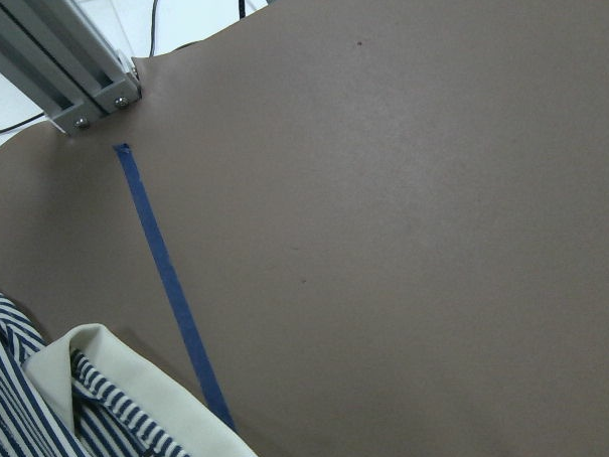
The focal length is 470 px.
closer to camera (pixel 426,270 vs pixel 273,149): Pixel 426,270.
pixel 385,357 z-depth: 247 millimeters.
pixel 56,435 z-depth: 253 millimeters.
range pixel 56,435 to pixel 551,120: 336 millimeters.
pixel 551,120 depth: 280 millimeters.
estimated depth of pixel 581,85: 285 millimeters.
pixel 426,270 distance from pixel 385,357: 54 millimeters.
